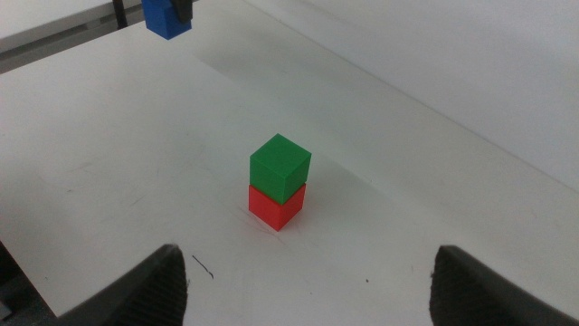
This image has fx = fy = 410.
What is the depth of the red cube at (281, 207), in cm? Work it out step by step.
Actual size: about 6.6 cm
Endpoints: (249, 208), (301, 207)
Size in pixels = sqrt((301 - 249)^2 + (208 - 207)^2) = 52 px
Depth = focal length * actual size / size in pixels = 410 * 6.6 / 52 = 52.0 cm
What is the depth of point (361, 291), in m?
0.46
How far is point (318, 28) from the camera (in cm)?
79.0
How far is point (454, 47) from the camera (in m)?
0.62
